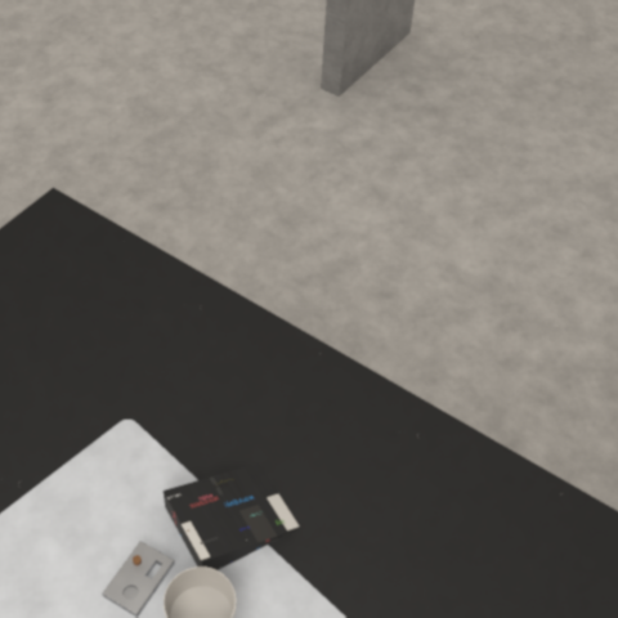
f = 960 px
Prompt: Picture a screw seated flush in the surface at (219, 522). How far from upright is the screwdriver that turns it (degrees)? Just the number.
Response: 18

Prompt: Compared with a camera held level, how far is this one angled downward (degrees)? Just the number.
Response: 50

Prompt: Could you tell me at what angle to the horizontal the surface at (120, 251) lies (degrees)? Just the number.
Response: 0

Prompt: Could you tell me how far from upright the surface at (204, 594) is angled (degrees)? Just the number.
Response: 89

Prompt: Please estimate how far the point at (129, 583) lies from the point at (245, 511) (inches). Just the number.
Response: 6

